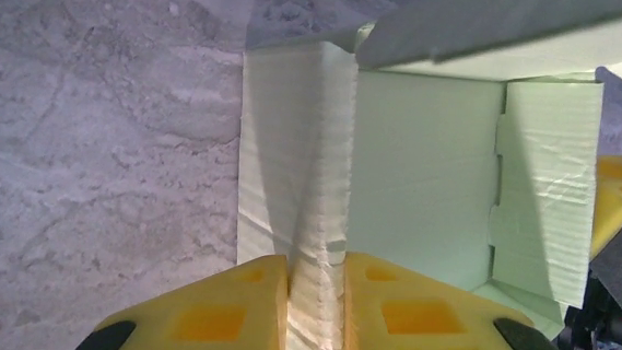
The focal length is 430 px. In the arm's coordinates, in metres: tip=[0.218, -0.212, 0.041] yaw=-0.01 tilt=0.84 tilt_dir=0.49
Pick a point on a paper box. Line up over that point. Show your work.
Paper box: at (424, 138)
Where the gripper would land: (310, 278)
Gap right in the image ≈ 0.083 m
Gap up in the image ≈ 0.021 m
Image right, in the arm's axes = (cos(yaw), sin(yaw)) = (cos(-0.01), sin(-0.01)) = (1.000, -0.010)
Image up, in the arm's axes = (-sin(yaw), cos(yaw)) = (0.010, 1.000)
Move = gap right × image right + gap up × image up = 0.083 × (1.000, -0.010) + 0.021 × (0.010, 1.000) = (0.083, 0.020) m
Target = tip + move = (0.218, -0.212) + (0.083, 0.020) = (0.301, -0.192) m
Length of the move = √(0.083² + 0.020²) = 0.085 m
Lined up to begin with (within 0.02 m)? 0.085 ≥ 0.02, so no
